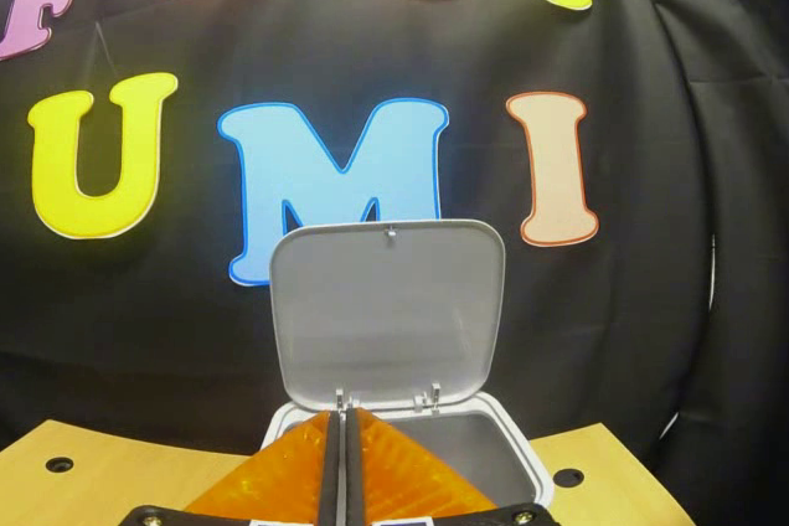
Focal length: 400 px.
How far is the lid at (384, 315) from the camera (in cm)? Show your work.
True size ≈ 18.3 cm
Opposite edges: (274, 319), (499, 311)
Size in pixels = sqrt((499 - 274)^2 + (319 - 311)^2) = 225 px
Depth = focal length * true size / size in pixels = 400 * 18.3 / 225 = 32.5 cm
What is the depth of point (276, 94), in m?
0.554
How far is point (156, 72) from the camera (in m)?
0.533
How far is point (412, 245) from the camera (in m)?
0.291
